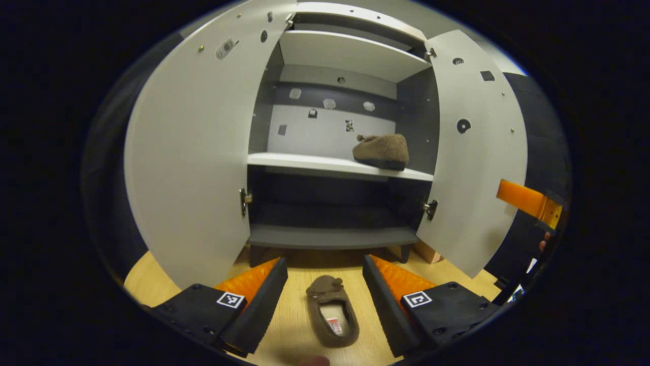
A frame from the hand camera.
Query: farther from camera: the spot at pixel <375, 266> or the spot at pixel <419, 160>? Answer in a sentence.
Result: That's the spot at pixel <419, 160>.
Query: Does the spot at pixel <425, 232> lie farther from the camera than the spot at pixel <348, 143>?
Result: no
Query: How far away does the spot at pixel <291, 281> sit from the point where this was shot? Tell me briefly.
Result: Depth: 13.1 inches.
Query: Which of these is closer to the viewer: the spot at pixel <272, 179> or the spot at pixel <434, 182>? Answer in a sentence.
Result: It looks like the spot at pixel <434, 182> is nearer.
